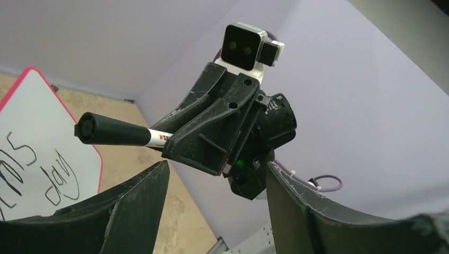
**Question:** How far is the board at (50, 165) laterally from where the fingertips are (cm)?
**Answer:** About 31.6 cm left, I think.

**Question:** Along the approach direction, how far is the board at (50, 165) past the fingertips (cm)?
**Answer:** Around 14.4 cm to go.

